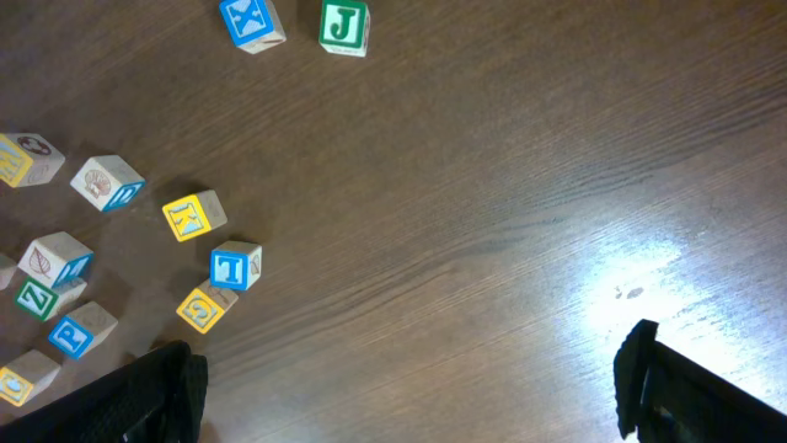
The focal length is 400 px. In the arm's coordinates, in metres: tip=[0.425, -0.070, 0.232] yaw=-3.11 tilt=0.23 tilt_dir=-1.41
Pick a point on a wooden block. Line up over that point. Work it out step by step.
Wooden block: pixel (55, 259)
Spot straight below the gripper: (400, 206)
Error right in the image ≈ -0.276 m
Error up in the image ≈ -0.042 m
Image right, in the arm's axes = (cos(yaw), sin(yaw)) = (cos(-3.11), sin(-3.11)) = (-1.000, -0.032)
Image up, in the arm's axes = (-sin(yaw), cos(yaw)) = (0.032, -1.000)
Move = error right × image right + error up × image up = -0.276 × (-1.000, -0.032) + (-0.042) × (0.032, -1.000) = (0.275, 0.051) m
Goal = tip + move = (0.425, -0.070) + (0.275, 0.051) = (0.700, -0.019) m
Length of the move = √(0.275² + 0.051²) = 0.280 m
Lined up before moving (within 0.02 m)? 0.280 ≥ 0.02, so no
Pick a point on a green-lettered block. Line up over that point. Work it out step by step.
Green-lettered block: pixel (346, 25)
Spot straight below the gripper: (400, 206)
Error right in the image ≈ -0.039 m
Error up in the image ≈ 0.131 m
Image right, in the arm's axes = (cos(yaw), sin(yaw)) = (cos(-3.11), sin(-3.11)) = (-1.000, -0.032)
Image up, in the arm's axes = (-sin(yaw), cos(yaw)) = (0.032, -1.000)
Move = error right × image right + error up × image up = -0.039 × (-1.000, -0.032) + 0.131 × (0.032, -1.000) = (0.043, -0.130) m
Goal = tip + move = (0.425, -0.070) + (0.043, -0.130) = (0.468, -0.200) m
Length of the move = √(0.043² + (-0.130)²) = 0.137 m
Lined up before moving (within 0.02 m)? 0.137 ≥ 0.02, so no
